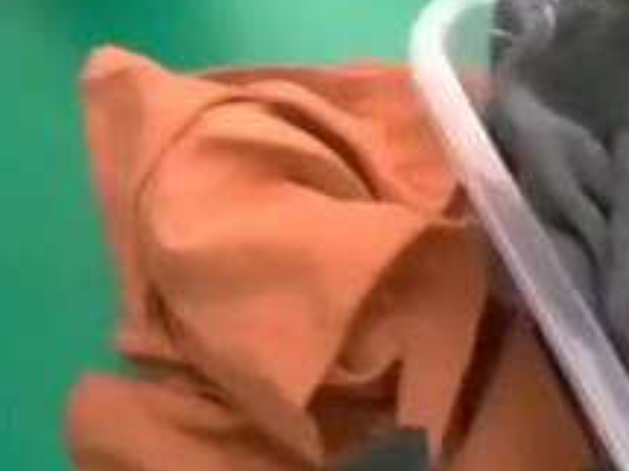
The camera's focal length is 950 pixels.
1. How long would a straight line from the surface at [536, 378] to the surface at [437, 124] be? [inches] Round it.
4
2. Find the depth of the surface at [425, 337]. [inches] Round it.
13
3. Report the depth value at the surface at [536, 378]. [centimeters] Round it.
32
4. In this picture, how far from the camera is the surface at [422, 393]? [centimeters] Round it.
33
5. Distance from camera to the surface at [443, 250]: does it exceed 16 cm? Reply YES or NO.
YES
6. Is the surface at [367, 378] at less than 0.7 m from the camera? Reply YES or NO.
YES
